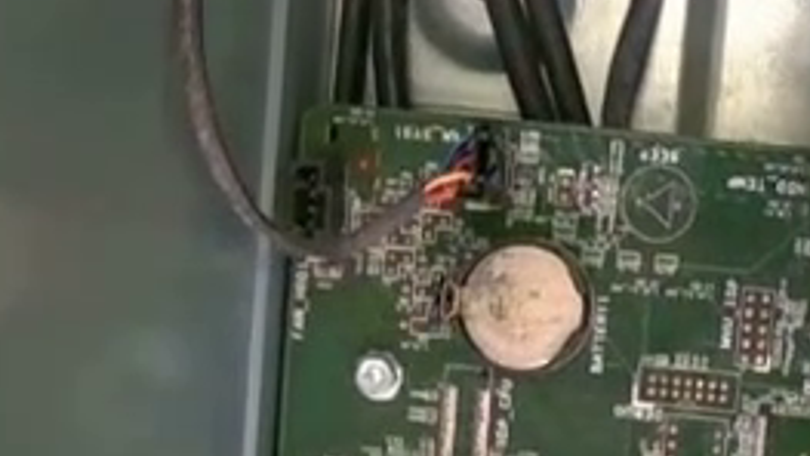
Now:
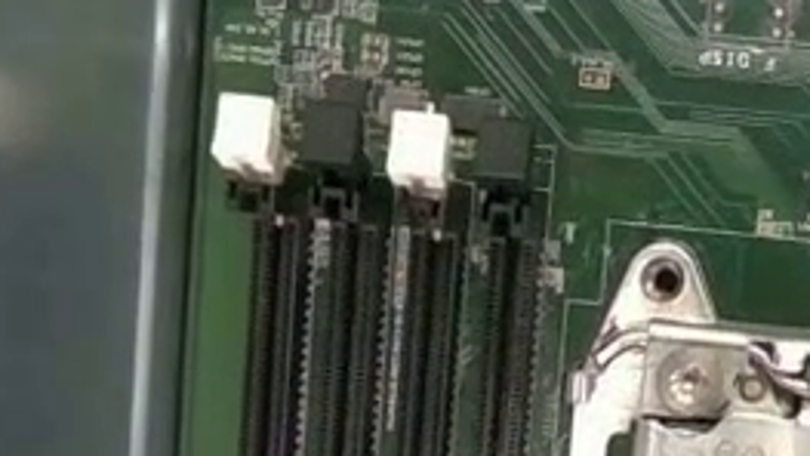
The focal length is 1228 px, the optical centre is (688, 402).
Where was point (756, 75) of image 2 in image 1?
out of view
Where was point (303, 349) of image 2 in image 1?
out of view
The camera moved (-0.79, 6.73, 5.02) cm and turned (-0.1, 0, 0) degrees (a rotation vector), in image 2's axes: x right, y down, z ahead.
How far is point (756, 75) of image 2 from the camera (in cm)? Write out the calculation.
Same point in image 1: out of view, so can't triangulate
Depth: about 15.7 cm
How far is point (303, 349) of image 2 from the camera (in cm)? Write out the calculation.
Same point in image 1: out of view, so can't triangulate
Depth: about 16.1 cm
